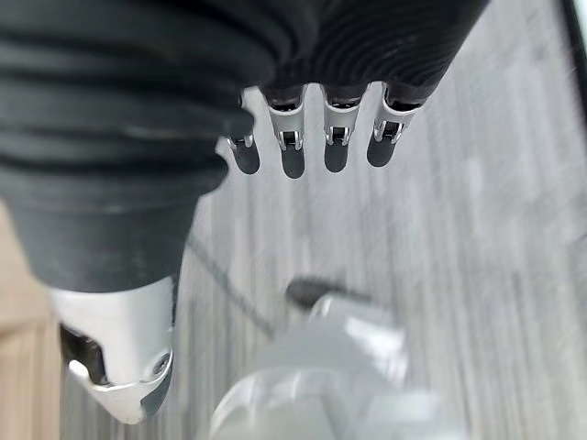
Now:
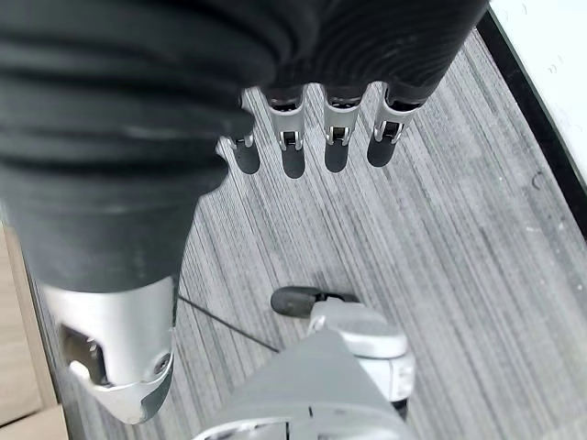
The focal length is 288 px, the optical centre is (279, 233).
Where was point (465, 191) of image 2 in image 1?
[509, 233]
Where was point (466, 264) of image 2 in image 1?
[489, 304]
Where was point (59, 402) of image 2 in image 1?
hidden
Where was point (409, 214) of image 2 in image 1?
[447, 239]
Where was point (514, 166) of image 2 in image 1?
[564, 223]
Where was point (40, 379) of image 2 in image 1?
hidden
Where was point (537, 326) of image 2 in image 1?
[541, 386]
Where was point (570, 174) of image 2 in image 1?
out of view
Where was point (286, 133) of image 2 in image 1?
on the gripper
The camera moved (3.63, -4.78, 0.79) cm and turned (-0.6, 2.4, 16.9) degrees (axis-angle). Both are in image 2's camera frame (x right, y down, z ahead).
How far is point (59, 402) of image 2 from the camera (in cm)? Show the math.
Match in image 1: hidden, so can't triangulate
Depth by eye ≈ 57.5 cm
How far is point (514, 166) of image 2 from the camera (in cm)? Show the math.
Match in image 1: (564, 223)
Lens distortion: small
With the camera's turn undone = (564, 223) rotated by (0.6, -2.4, -16.9) degrees = (527, 143)
Disparity in y = 143 − 166 = -23 px
Pixels from centre = 143 − 233 = -90 px
Depth = (focal length × move down − pixels from centre × move ahead) ÷ disparity = (288 × (-4.78) − (-90) × 0.79) ÷ (-23) = (-1376.64 − (-71.1)) ÷ (-23) = -1305.54 ÷ (-23) = 56.8 cm
